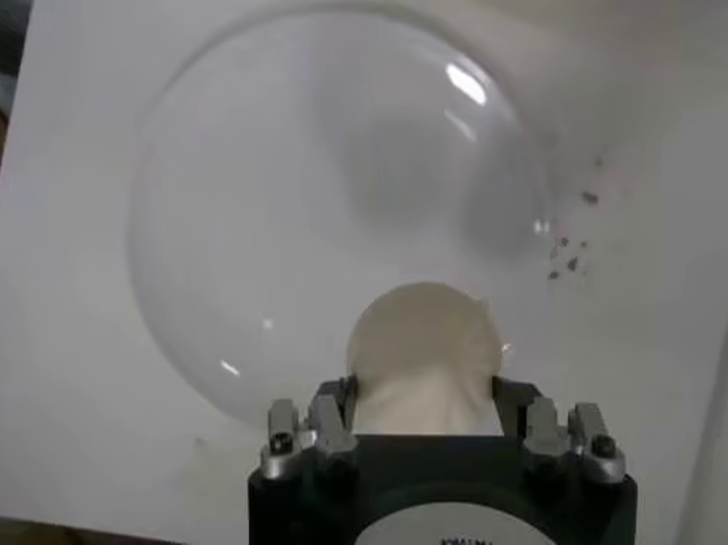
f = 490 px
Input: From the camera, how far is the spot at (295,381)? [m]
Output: 0.370m
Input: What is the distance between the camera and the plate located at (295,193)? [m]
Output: 0.359m
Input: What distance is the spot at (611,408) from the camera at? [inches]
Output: 14.8in
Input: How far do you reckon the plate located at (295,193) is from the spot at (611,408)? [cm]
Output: 30.0cm
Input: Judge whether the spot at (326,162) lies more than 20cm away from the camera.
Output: Yes
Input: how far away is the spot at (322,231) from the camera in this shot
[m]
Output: 0.362m
